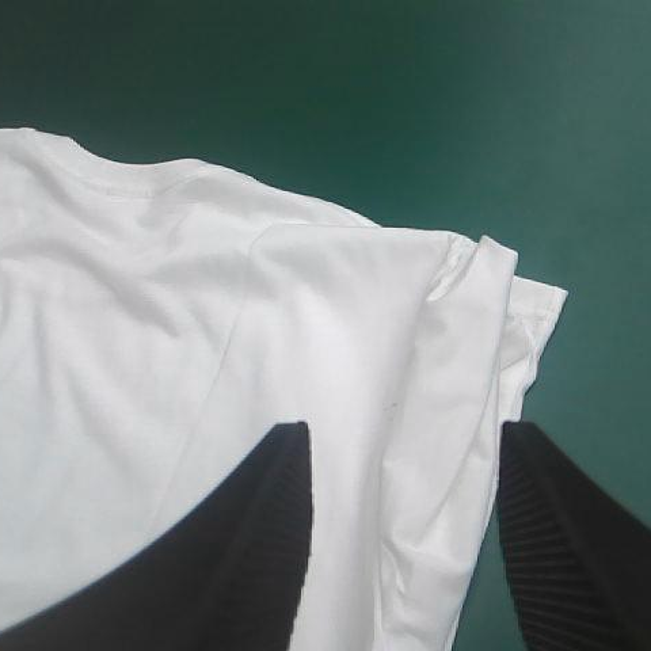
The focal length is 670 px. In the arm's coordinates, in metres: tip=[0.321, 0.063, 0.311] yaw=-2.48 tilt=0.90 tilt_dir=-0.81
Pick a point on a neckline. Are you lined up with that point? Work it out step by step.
Neckline: at (137, 175)
Spot straight below the gripper: (443, 603)
Gap right in the picture ≈ -0.211 m
Gap up in the picture ≈ 0.277 m
Picture right, in the arm's axes = (cos(yaw), sin(yaw)) = (cos(-2.48), sin(-2.48)) = (-0.789, -0.614)
Picture up, in the arm's axes = (-sin(yaw), cos(yaw)) = (0.614, -0.789)
Move = gap right · picture right + gap up · picture up = -0.211 · (-0.789, -0.614) + 0.277 · (0.614, -0.789) = (0.337, -0.089) m
Target = tip + move = (0.321, 0.063) + (0.337, -0.089) = (0.658, -0.026) m
Distance to move = √(0.337² + (-0.089)²) = 0.349 m
Lined up (within 0.02 m)? 0.349 ≥ 0.02, so no
